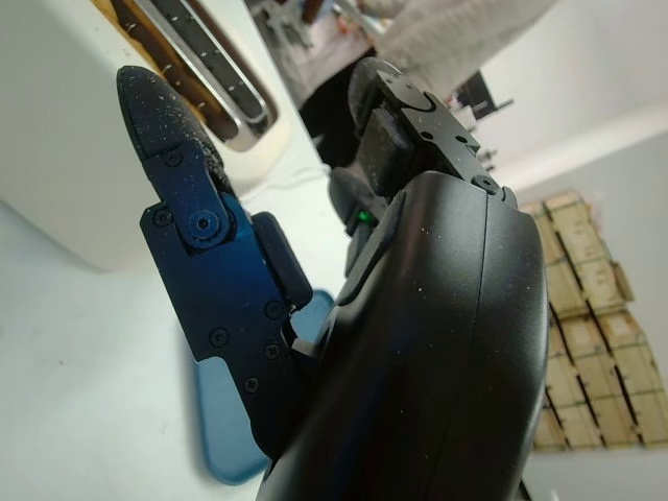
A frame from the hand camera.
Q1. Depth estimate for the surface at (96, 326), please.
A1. 22.4 centimeters

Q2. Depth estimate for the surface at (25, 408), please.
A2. 17.6 centimeters

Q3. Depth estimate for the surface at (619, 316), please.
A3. 224.0 centimeters

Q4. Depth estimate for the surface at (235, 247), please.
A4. 7.0 centimeters

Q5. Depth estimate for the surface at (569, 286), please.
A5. 236.6 centimeters

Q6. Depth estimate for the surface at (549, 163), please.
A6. 261.3 centimeters

